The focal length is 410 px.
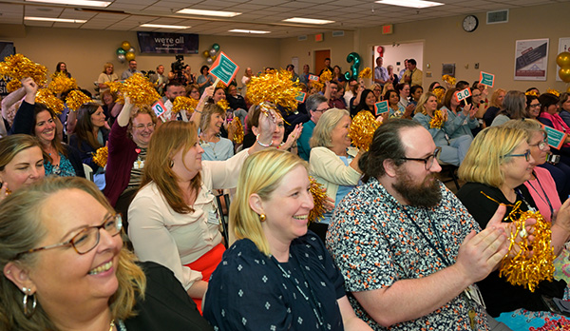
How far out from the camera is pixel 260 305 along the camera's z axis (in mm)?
1343

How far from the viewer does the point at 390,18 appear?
36.9 feet

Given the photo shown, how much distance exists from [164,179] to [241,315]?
0.98 m

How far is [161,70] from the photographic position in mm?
13180

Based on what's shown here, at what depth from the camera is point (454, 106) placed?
640 cm

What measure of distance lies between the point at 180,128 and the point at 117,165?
4.74 ft

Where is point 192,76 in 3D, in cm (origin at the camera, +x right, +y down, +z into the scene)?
(-309, -296, 1380)

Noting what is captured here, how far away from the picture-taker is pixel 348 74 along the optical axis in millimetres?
13523

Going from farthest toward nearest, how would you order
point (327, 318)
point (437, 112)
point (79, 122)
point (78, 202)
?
point (437, 112)
point (79, 122)
point (327, 318)
point (78, 202)

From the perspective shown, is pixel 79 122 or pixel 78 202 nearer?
pixel 78 202

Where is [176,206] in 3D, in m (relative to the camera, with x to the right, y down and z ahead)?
(-0.54, 0.20, 2.04)

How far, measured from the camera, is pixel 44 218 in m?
1.09

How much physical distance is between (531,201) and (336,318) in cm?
194

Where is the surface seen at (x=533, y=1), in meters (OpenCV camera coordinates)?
(5.28, -3.48, 8.78)

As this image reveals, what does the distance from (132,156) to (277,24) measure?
347 inches

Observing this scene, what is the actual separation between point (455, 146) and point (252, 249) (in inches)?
200

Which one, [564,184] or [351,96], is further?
[351,96]

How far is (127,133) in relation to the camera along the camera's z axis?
3.65 meters

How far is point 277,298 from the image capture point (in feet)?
4.57

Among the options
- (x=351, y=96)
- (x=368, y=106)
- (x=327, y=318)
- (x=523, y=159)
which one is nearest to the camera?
(x=327, y=318)

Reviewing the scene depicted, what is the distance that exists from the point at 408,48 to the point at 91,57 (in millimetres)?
11180

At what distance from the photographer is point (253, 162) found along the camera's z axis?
1596 millimetres
